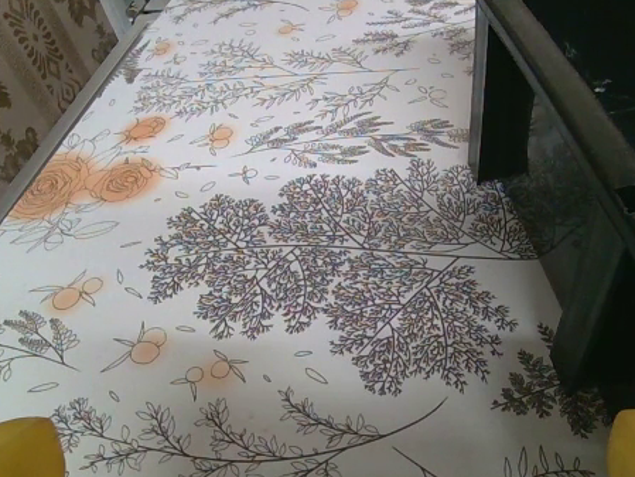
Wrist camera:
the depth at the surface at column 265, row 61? 0.313 metres
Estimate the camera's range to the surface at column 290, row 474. 0.160 metres
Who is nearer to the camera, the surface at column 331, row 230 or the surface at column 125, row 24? The surface at column 331, row 230
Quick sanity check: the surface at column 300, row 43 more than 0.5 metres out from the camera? No
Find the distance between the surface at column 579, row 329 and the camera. 0.138 metres
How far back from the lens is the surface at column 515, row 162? 0.205 metres
